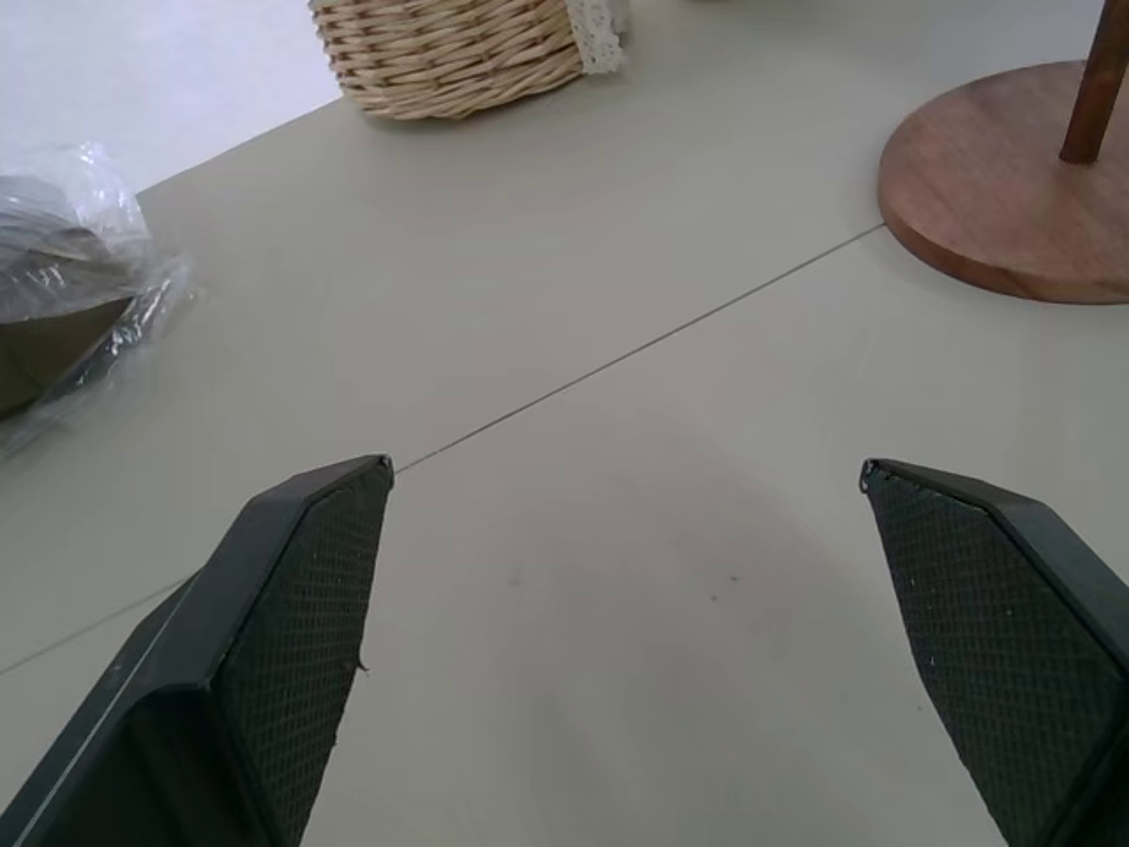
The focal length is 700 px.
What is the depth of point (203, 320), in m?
0.359
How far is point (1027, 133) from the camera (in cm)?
26.2
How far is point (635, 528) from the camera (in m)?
0.207
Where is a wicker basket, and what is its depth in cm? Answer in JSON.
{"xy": [410, 60], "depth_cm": 38.6}
